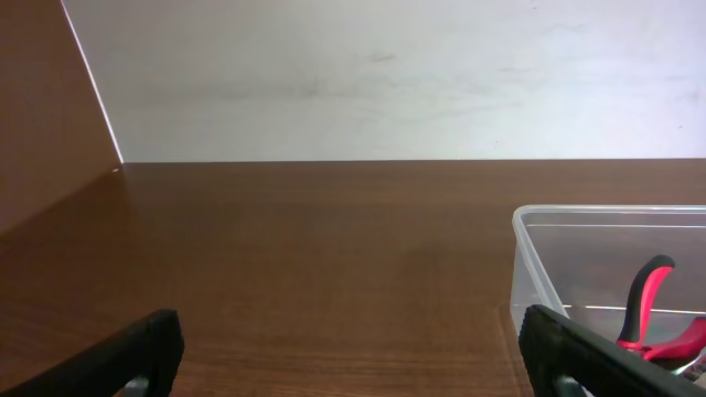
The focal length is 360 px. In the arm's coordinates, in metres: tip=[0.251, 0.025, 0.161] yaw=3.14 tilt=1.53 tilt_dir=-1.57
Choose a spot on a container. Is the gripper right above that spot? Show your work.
Container: pixel (587, 244)
Spot straight below the gripper: below the image
Offset right in the image ≈ 0.185 m
Offset up in the image ≈ 0.169 m
Image right, in the arm's axes = (cos(yaw), sin(yaw)) = (cos(3.14), sin(3.14)) = (-1.000, 0.002)
Image up, in the arm's axes = (-sin(yaw), cos(yaw)) = (-0.002, -1.000)
Move = offset right × image right + offset up × image up = 0.185 × (-1.000, 0.002) + 0.169 × (-0.002, -1.000) = (-0.185, -0.169) m
New position = tip + move = (0.251, 0.025) + (-0.185, -0.169) = (0.066, -0.144) m
Length of the move = √((-0.185)² + (-0.169)²) = 0.251 m
Lined up (within 0.02 m)? 0.251 ≥ 0.02, so no
